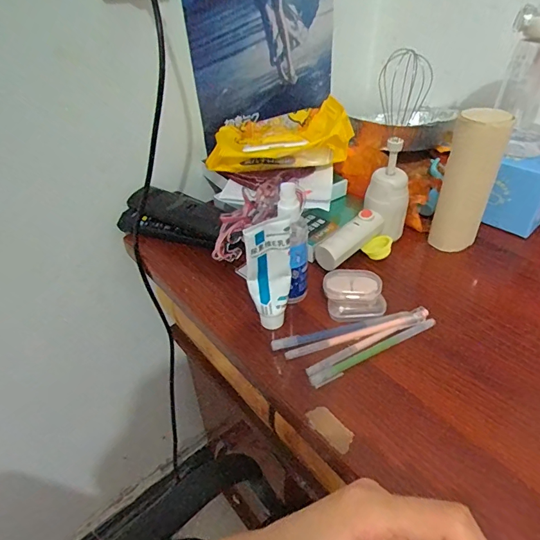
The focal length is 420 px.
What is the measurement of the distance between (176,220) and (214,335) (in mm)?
163

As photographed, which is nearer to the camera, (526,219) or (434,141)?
(526,219)

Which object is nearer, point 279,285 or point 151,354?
point 279,285

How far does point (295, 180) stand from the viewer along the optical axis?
22.69 inches

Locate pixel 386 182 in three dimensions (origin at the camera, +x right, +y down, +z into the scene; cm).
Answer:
(14.2, -10.7, 50.7)

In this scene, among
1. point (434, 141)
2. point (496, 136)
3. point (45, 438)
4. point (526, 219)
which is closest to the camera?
point (496, 136)

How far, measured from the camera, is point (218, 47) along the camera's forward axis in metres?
0.577

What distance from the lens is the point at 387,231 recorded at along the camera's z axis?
0.532 meters

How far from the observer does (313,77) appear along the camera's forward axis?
28.45 inches

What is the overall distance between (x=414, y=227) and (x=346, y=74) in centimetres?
37.1

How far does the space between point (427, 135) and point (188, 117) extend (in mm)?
360

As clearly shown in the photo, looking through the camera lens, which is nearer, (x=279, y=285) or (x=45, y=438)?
(x=279, y=285)

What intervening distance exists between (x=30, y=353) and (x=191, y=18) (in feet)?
1.817

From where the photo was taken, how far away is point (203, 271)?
543 mm

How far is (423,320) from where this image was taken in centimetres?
43.1

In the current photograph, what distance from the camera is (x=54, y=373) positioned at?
0.721 meters

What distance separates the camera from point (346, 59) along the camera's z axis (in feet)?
2.465

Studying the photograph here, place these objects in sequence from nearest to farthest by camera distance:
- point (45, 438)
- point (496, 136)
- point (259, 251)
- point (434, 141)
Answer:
point (259, 251) < point (496, 136) < point (434, 141) < point (45, 438)

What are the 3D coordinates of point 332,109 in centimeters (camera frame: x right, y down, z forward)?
(9.0, -23.1, 60.0)

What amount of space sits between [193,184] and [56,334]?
1.084 ft

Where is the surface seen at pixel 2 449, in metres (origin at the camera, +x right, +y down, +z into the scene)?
(-0.452, 0.303, 0.705)

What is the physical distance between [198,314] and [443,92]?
0.561 metres

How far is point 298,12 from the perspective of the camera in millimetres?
637
